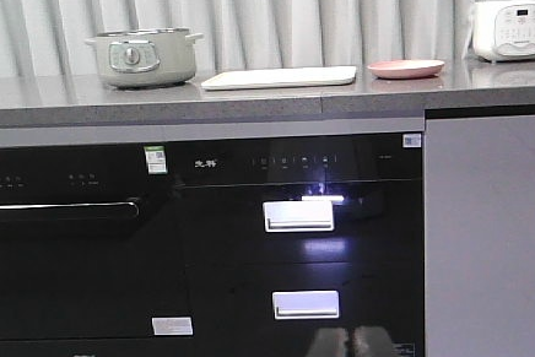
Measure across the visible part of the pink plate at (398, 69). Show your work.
Actual size: about 17.8 cm
Opposite edges: (369, 69), (441, 69)
Size in the image = 441 - 369 = 72 px
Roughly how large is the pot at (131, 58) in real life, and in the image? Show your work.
Actual size: about 23.8 cm
Opposite edges: (97, 61), (194, 55)
Size in the image = sqrt((194 - 97)^2 + (61 - 55)^2) = 97 px
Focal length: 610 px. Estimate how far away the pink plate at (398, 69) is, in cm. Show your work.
Depth = focal length * actual size / size in the image = 610 * 17.8 / 72 = 150.8 cm
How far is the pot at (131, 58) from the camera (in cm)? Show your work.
Depth = focal length * actual size / size in the image = 610 * 23.8 / 97 = 149.7 cm
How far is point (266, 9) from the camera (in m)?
1.851
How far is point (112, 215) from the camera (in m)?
1.440
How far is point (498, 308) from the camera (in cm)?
149.9
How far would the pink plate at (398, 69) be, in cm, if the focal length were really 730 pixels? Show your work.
Depth = focal length * actual size / size in the image = 730 * 17.8 / 72 = 180.5 cm
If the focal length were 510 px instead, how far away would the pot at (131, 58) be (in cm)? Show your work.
Depth = focal length * actual size / size in the image = 510 * 23.8 / 97 = 125.1 cm
